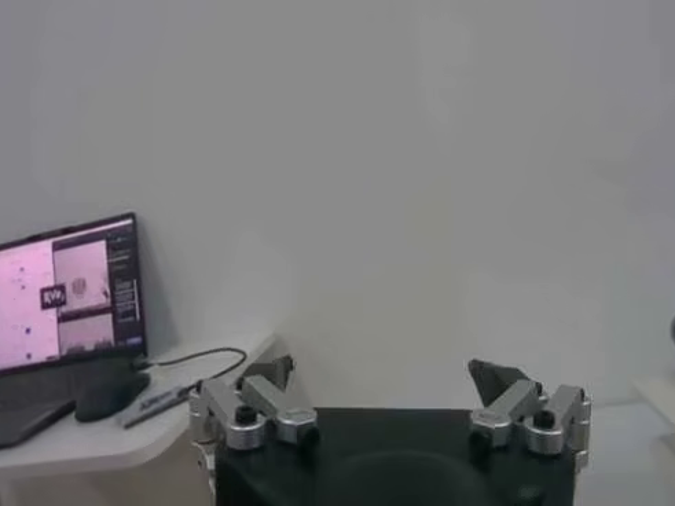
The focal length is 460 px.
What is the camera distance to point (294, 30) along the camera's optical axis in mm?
743

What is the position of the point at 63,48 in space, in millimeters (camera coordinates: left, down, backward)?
(495, -370, -853)

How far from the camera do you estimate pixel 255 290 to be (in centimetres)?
79.7

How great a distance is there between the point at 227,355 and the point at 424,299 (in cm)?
31.7

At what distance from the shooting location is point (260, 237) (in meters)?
0.785

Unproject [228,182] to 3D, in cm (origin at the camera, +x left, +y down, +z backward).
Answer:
(18.5, -12.1, -79.2)

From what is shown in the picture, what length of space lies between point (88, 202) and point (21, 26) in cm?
34.4

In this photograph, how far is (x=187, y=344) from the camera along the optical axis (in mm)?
829

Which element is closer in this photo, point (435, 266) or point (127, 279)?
point (435, 266)

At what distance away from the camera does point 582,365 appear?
26.28 inches

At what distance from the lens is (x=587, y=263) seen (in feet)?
2.152

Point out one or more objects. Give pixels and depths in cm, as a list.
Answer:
- laptop (55, 292): 85.3 cm

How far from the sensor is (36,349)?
845 mm

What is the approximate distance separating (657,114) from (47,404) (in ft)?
3.044

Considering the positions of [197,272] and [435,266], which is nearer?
[435,266]

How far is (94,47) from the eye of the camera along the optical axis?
83.7 cm

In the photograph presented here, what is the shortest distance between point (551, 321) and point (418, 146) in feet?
1.111

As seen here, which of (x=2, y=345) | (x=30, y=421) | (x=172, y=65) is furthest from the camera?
(x=2, y=345)
